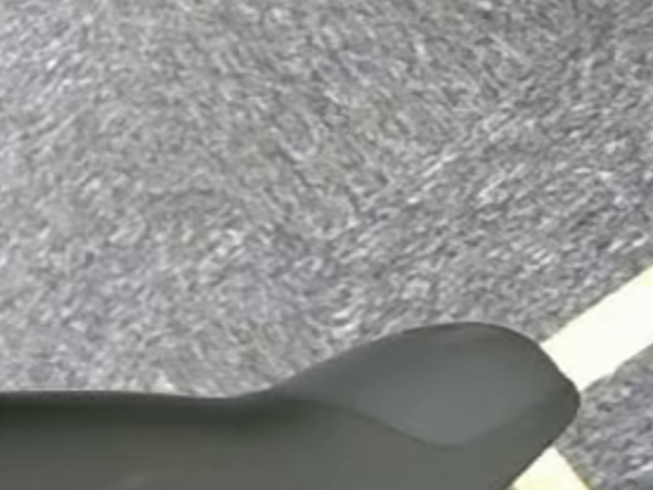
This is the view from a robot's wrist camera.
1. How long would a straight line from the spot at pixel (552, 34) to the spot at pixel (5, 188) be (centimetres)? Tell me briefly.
43.3cm or so.
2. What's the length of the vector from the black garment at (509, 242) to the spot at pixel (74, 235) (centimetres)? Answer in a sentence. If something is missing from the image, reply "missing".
missing
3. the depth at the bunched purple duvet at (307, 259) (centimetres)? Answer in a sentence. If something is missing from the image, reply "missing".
missing
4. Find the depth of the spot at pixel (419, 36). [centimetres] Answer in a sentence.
I'd say 64.7cm.
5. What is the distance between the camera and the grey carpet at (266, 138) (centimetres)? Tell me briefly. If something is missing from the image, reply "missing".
69.2cm, roughly.
